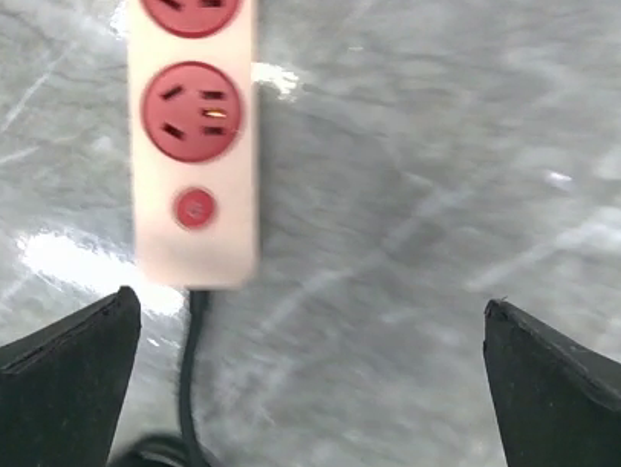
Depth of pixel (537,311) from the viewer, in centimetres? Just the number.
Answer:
29.2
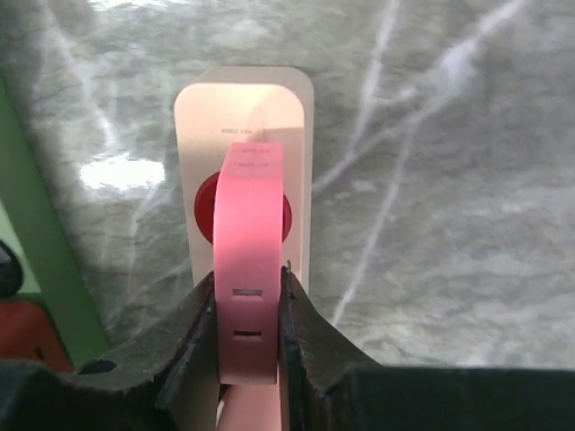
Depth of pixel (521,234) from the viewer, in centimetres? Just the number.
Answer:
19.0
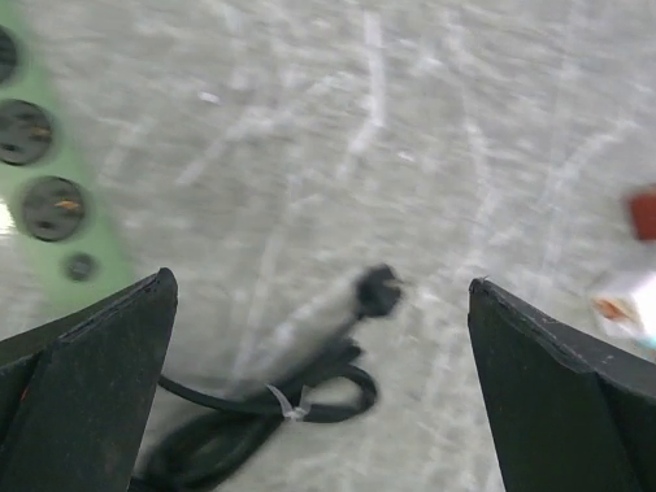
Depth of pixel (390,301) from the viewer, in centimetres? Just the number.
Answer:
42.3
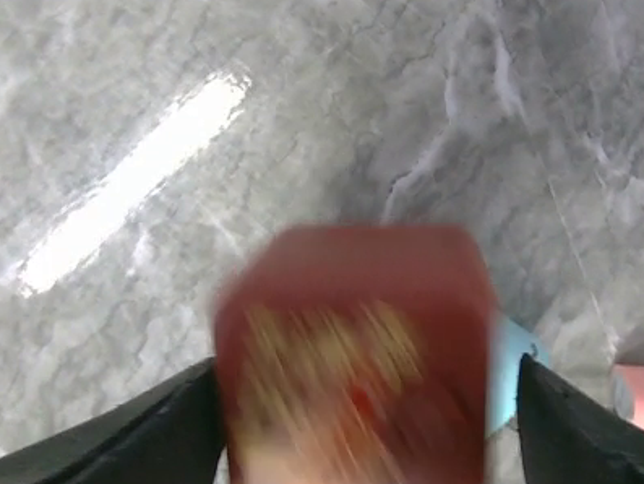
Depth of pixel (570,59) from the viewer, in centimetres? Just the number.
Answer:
17.4
